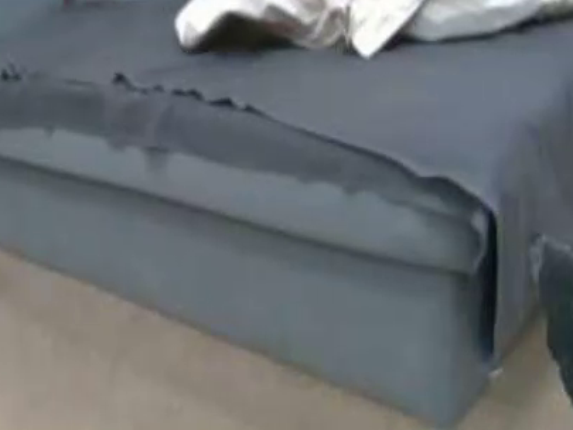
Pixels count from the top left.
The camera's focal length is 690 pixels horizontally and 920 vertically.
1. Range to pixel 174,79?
About 39.9 inches from the camera.
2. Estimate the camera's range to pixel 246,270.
I'd estimate 38.6 inches.
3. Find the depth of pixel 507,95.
Close to 34.0 inches.
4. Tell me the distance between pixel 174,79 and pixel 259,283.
That's roughly 10.1 inches.
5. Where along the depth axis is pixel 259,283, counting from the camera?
38.4 inches, roughly.
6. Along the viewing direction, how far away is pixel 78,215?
46.6 inches or so.
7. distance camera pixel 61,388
About 39.2 inches from the camera.
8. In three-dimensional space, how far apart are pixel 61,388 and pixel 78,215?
Best guess: 10.7 inches.
